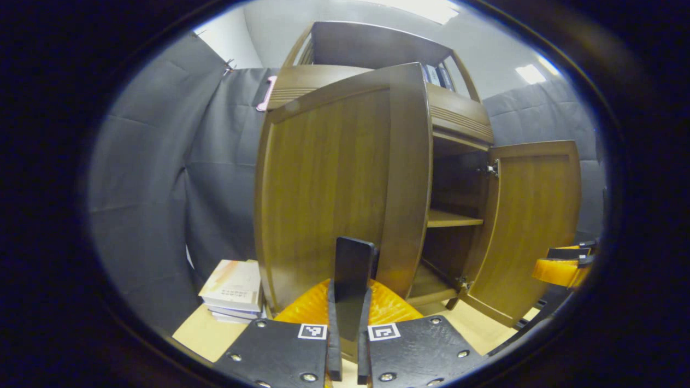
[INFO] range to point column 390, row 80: 0.131 meters
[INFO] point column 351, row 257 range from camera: 0.114 meters
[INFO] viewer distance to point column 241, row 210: 0.764 meters
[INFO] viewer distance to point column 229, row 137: 0.743 meters
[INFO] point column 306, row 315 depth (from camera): 0.076 meters
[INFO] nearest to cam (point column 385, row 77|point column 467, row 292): point column 385, row 77
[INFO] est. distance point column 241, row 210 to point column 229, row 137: 0.448 meters
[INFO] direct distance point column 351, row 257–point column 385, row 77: 0.187 meters
